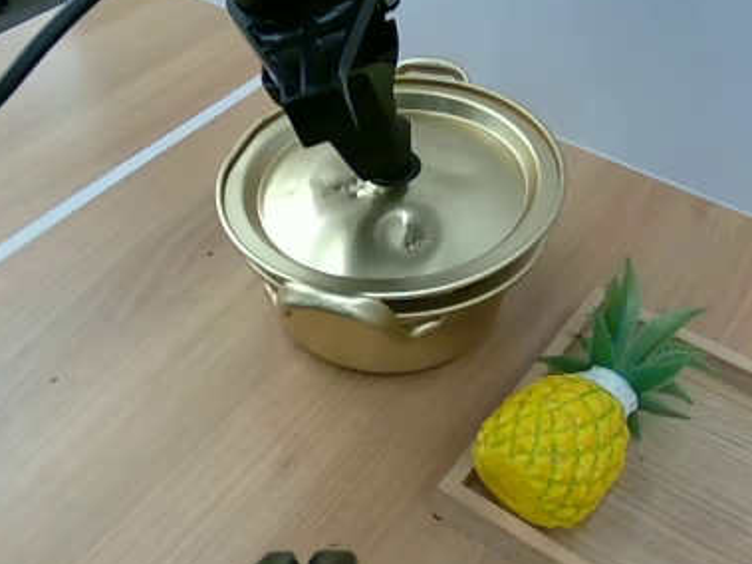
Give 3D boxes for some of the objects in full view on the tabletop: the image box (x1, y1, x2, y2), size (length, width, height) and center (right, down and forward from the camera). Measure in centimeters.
gold pot: [258, 244, 542, 373]; [11.9, 4.1, 8.4]; [1.2, 2.8, 37.4] cm

